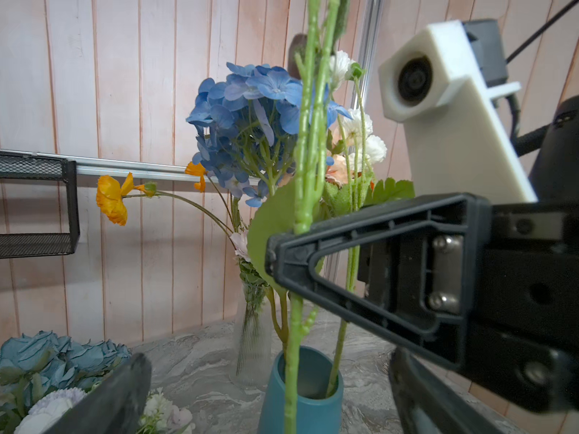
Could you work out the full three-part move from my fingertips to the blue vase near <319, 413>? [m]
=> 0.048m right, 0.150m down and 0.061m forward.
